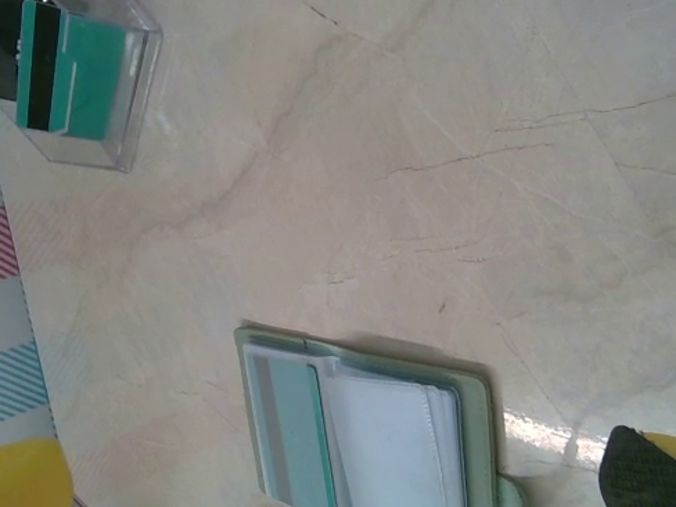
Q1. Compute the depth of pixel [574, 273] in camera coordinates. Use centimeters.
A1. ~17.2 centimeters

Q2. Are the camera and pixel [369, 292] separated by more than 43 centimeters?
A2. no

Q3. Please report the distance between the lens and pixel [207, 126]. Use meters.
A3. ~0.294 meters

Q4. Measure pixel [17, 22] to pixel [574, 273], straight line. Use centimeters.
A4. ~33.5 centimeters

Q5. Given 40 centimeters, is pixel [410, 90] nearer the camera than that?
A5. yes

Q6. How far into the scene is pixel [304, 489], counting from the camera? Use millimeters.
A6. ~285 millimeters

